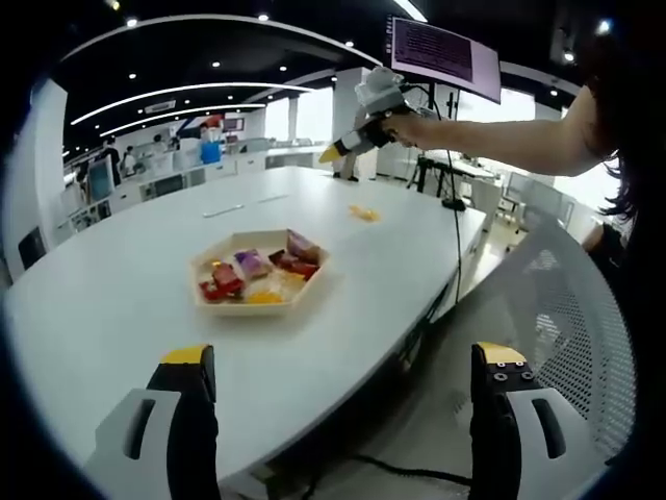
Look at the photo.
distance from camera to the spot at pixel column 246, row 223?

19.4 inches

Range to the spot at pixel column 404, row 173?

191.1 inches

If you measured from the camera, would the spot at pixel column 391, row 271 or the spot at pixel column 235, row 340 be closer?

the spot at pixel column 235, row 340

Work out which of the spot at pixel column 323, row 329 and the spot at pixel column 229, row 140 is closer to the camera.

the spot at pixel column 323, row 329

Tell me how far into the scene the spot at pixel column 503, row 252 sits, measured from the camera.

83.8 inches

